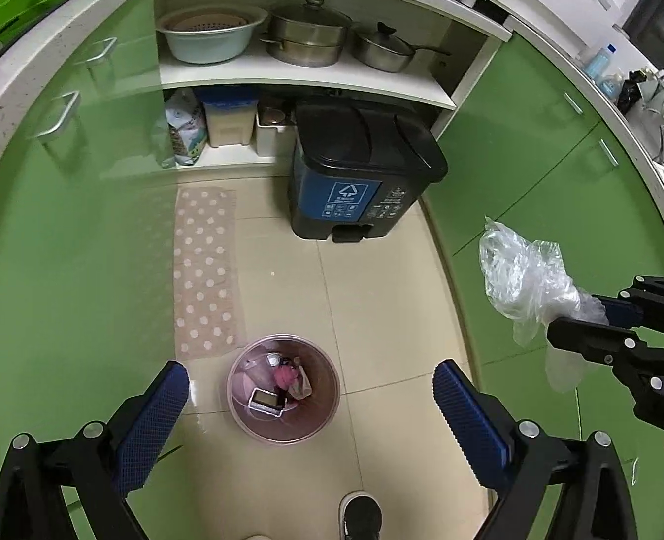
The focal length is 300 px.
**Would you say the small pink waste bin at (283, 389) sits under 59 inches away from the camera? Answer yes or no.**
Yes.

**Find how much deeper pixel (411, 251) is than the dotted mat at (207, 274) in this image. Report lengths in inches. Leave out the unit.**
9.0

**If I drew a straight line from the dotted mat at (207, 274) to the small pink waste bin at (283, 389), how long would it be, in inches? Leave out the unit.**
16.4

